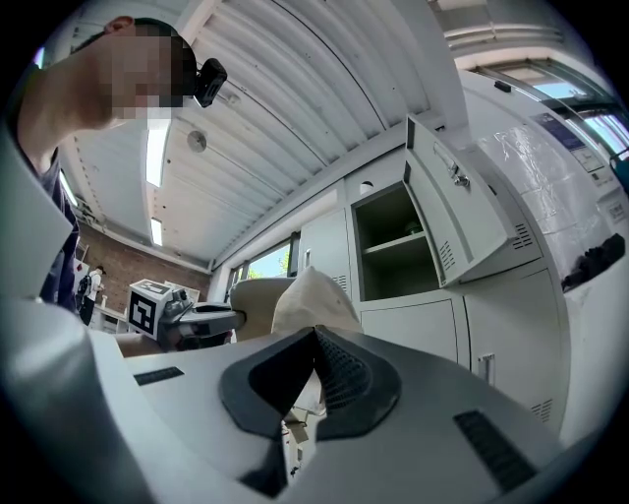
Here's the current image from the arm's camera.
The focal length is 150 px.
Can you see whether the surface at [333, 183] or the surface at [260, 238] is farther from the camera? the surface at [260, 238]
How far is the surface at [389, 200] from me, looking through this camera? about 591 mm
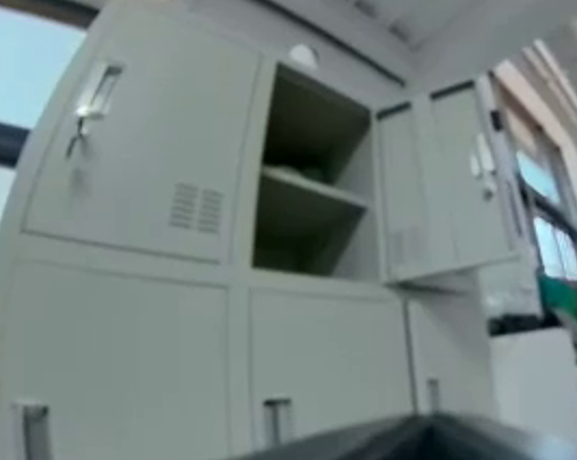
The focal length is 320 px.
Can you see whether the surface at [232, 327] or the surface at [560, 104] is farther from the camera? the surface at [560, 104]
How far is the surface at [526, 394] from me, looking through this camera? about 596 mm
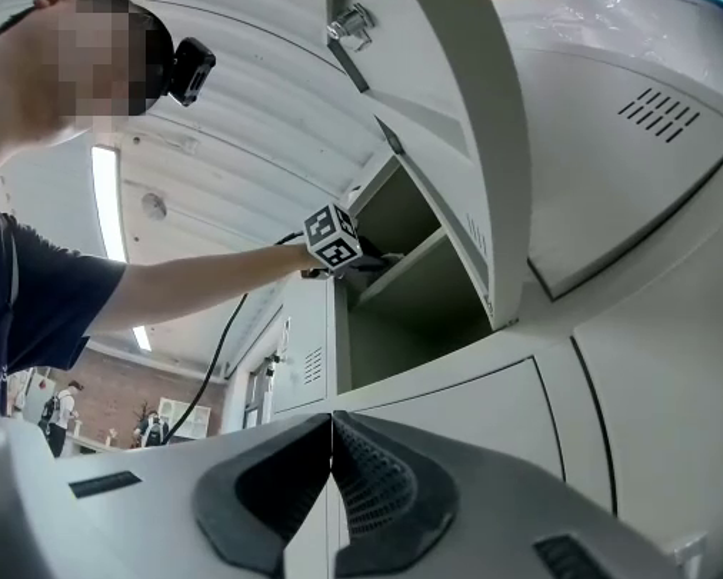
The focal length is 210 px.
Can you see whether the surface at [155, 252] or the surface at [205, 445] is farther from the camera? the surface at [155, 252]
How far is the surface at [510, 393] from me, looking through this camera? about 141 mm
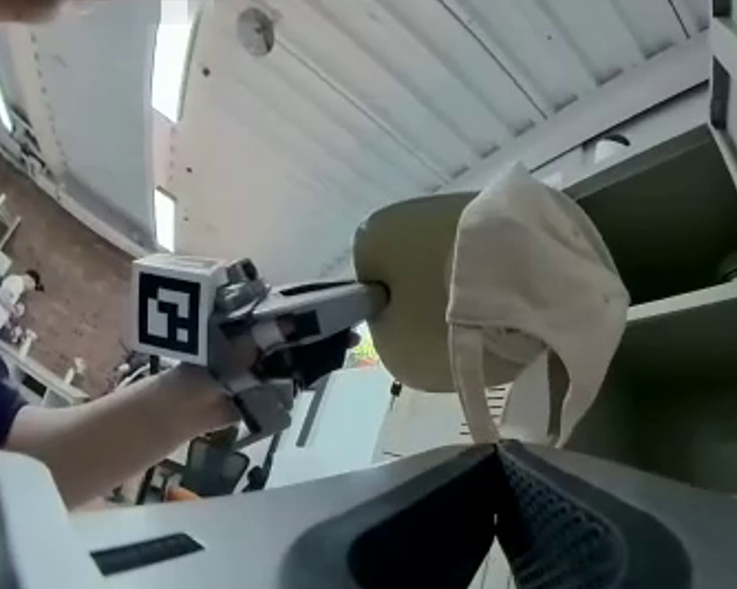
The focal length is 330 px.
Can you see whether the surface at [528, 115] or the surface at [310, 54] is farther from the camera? the surface at [310, 54]
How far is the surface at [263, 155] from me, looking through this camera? about 2408 mm
